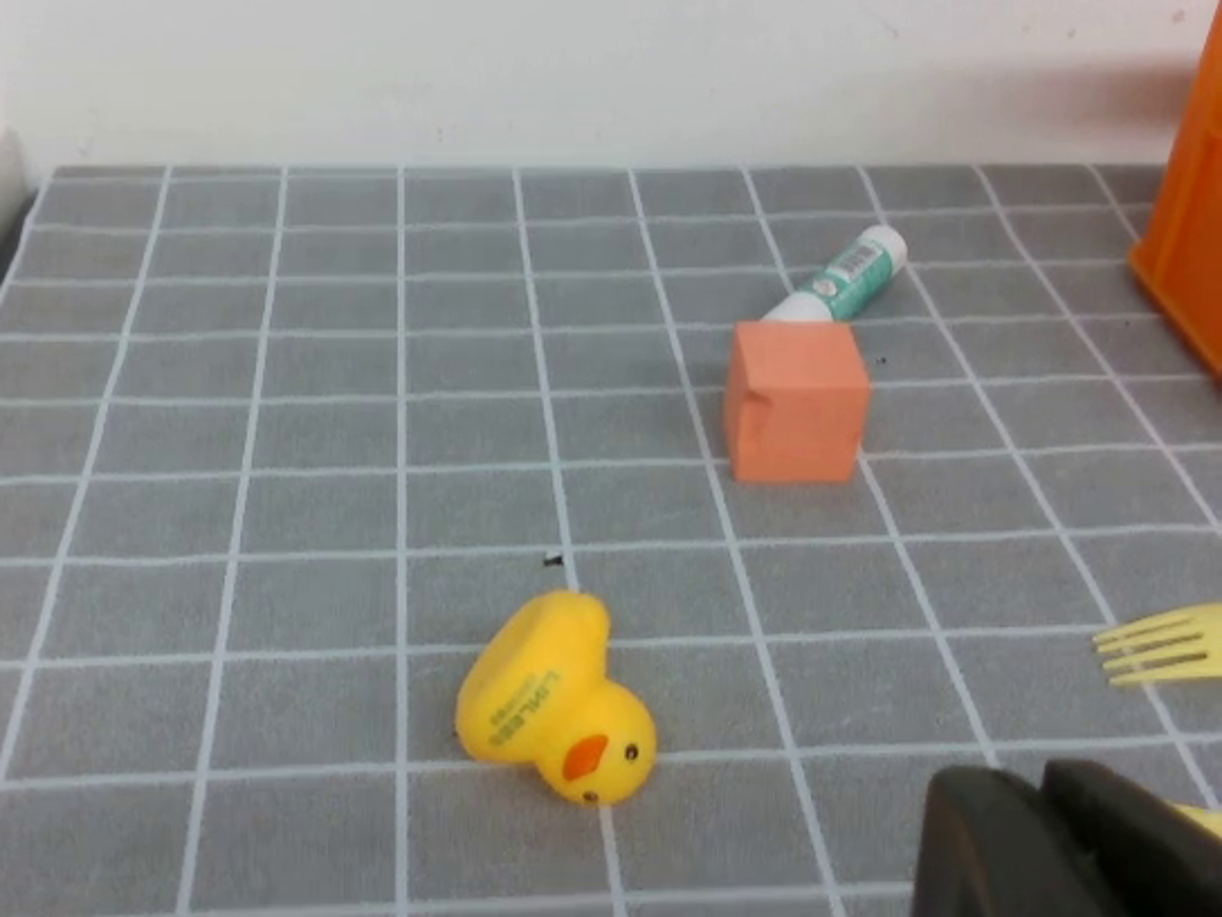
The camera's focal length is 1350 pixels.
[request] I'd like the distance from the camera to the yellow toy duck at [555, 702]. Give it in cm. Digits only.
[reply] 32.4
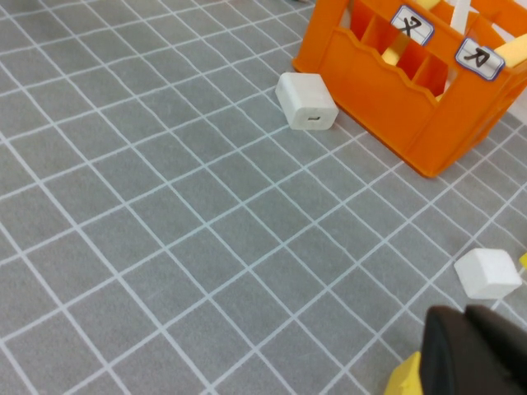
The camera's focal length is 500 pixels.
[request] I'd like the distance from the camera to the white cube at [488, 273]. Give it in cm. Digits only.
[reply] 39.6
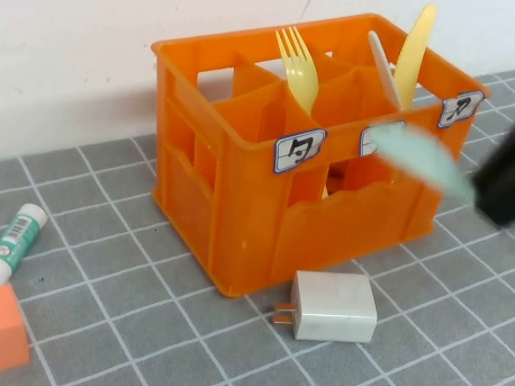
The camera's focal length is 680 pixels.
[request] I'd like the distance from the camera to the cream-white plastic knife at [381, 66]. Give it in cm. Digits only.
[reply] 48.6
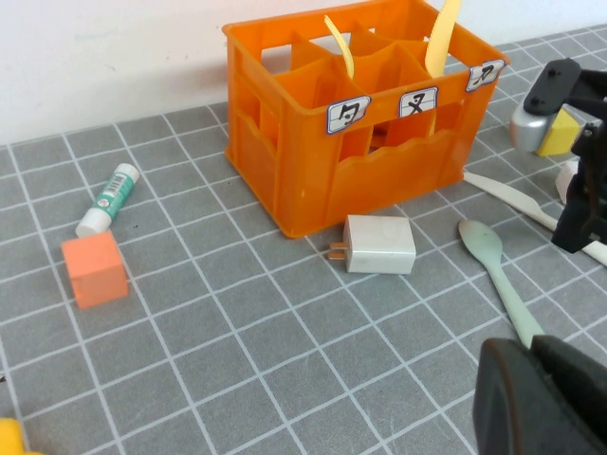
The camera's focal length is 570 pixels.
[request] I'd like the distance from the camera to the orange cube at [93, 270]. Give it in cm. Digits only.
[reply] 41.0
